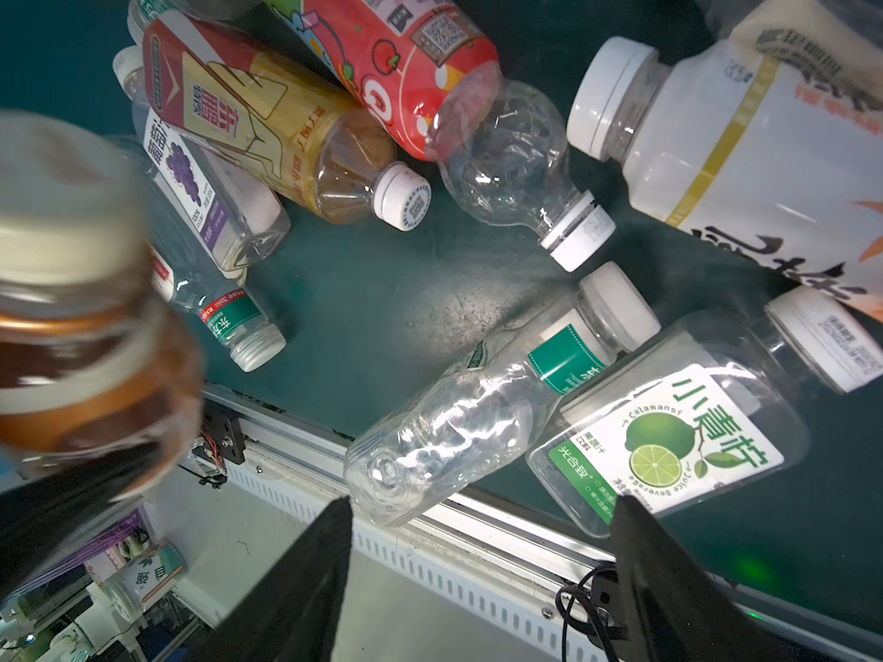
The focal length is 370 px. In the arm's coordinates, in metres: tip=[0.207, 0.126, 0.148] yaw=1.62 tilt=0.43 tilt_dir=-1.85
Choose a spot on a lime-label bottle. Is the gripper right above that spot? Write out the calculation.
Lime-label bottle: pixel (673, 436)
Going straight down, the gripper lands at: (557, 363)
Offset right in the image ≈ 0.056 m
Offset up in the image ≈ -0.027 m
Image right, in the arm's axes = (cos(yaw), sin(yaw)) = (cos(1.62), sin(1.62)) = (-0.049, 0.999)
Image up, in the arm's axes = (-sin(yaw), cos(yaw)) = (-0.999, -0.049)
Move = offset right · image right + offset up · image up = 0.056 · (-0.049, 0.999) + (-0.027) · (-0.999, -0.049) = (0.024, 0.057) m
Target = tip + move = (0.207, 0.126) + (0.024, 0.057) = (0.231, 0.183) m
Distance to move = √(0.024² + 0.057²) = 0.062 m
Lined up (within 0.02 m)? 0.062 ≥ 0.02, so no
